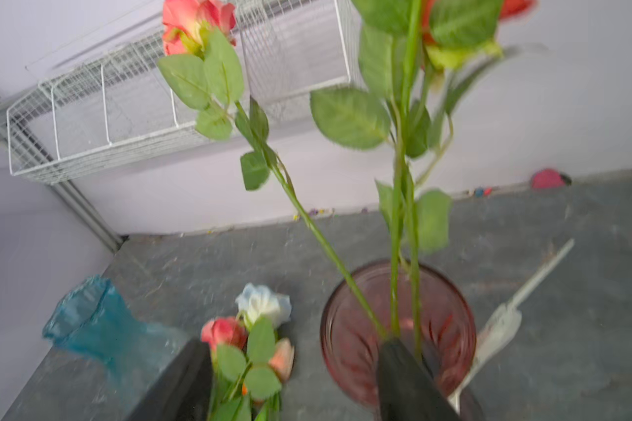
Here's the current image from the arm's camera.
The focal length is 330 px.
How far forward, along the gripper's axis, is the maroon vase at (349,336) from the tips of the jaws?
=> about 10.5 cm
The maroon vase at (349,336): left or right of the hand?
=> right
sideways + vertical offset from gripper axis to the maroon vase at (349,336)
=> right by 4.1 cm / down by 12.1 cm
